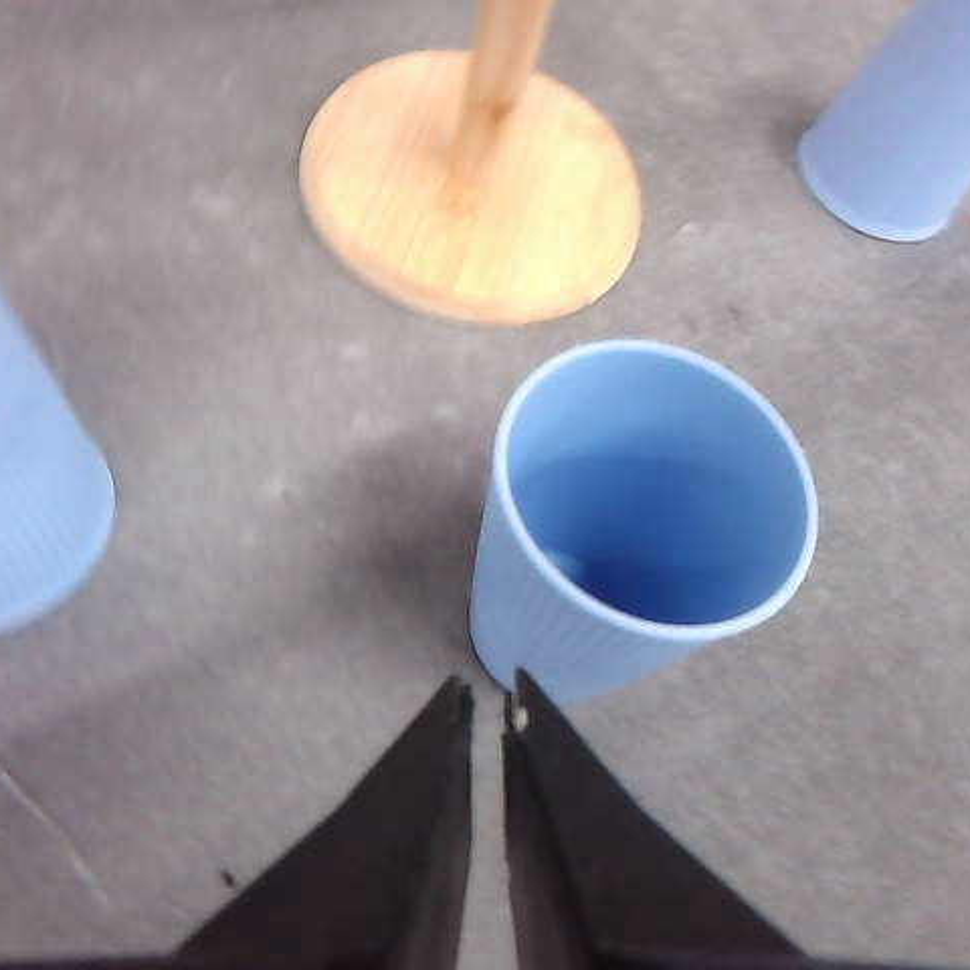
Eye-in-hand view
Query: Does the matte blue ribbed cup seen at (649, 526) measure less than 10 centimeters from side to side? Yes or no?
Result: Yes
